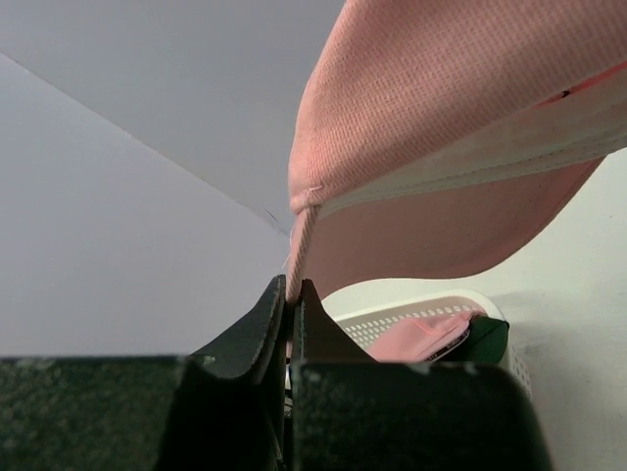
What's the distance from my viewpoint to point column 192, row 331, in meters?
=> Point column 192, row 331 sits about 0.721m away.
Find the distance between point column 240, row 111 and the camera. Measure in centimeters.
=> It's roughly 63.1cm from the lens.
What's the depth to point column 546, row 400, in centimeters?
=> Approximately 35.5cm.
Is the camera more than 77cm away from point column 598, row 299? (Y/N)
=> N
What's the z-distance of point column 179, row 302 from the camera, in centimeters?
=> Depth: 72.2cm.
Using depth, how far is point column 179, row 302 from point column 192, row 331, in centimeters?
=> My estimate is 5.8cm.
